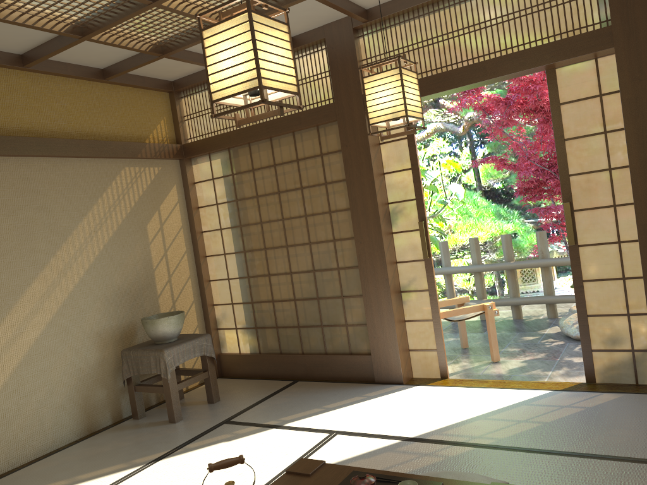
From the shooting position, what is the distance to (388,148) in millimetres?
4619

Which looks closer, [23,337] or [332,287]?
[23,337]

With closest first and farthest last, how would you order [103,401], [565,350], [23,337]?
[23,337] < [103,401] < [565,350]

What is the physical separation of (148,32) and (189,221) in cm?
202

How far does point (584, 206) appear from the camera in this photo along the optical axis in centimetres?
390

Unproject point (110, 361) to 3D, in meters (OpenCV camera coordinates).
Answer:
(-1.79, 1.00, 4.71)

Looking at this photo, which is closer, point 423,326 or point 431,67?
point 431,67

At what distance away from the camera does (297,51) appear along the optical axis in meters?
4.85

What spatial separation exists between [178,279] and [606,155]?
383 cm

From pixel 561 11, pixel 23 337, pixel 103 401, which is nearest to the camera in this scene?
pixel 561 11

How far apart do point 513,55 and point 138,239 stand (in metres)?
3.47

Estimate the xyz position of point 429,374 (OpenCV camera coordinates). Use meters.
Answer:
(0.88, 1.10, 4.65)

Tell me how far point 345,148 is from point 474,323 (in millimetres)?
3315

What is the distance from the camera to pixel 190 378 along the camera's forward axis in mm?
4601

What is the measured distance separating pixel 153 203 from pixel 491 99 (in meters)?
3.87

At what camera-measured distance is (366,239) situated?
460 cm

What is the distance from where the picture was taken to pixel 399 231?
15.2ft

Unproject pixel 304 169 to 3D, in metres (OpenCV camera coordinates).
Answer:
(-0.16, -0.64, 4.94)

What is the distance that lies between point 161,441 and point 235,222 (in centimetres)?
216

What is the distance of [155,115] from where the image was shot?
17.7ft

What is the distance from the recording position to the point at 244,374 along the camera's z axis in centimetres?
552

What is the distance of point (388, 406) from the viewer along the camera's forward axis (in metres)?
4.08

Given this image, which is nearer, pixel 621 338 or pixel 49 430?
pixel 621 338
